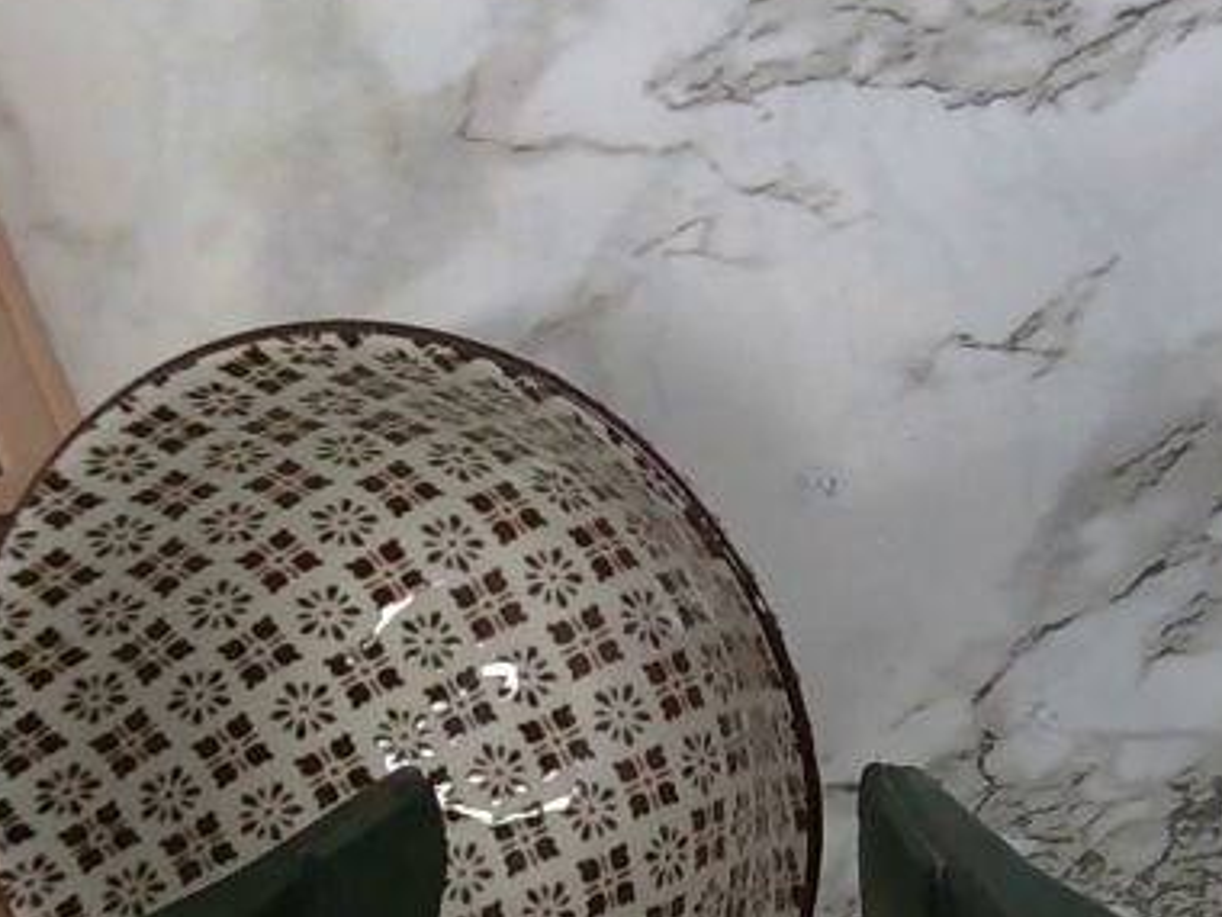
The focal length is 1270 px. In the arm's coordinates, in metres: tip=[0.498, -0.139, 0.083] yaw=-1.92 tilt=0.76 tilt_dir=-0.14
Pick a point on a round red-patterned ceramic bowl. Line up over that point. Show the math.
Round red-patterned ceramic bowl: pixel (336, 555)
Going straight down, the gripper lands at: (711, 727)
Error right in the image ≈ -0.061 m
Error up in the image ≈ 0.026 m
Image right, in the arm's axes = (cos(yaw), sin(yaw)) = (cos(-1.92), sin(-1.92)) = (-0.342, -0.940)
Image up, in the arm's axes = (-sin(yaw), cos(yaw)) = (0.940, -0.342)
Move = error right · image right + error up · image up = -0.061 · (-0.342, -0.940) + 0.026 · (0.940, -0.342) = (0.045, 0.048) m
Target = tip + move = (0.498, -0.139) + (0.045, 0.048) = (0.543, -0.091) m
Distance to move = √(0.045² + 0.048²) = 0.066 m
Lined up to begin with (within 0.02 m)? 0.066 ≥ 0.02, so no
